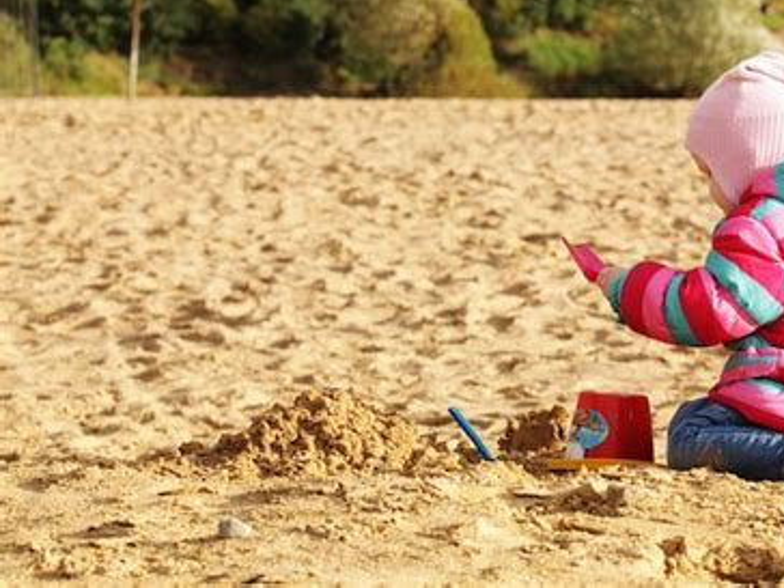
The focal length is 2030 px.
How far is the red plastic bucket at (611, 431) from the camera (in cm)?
478.5
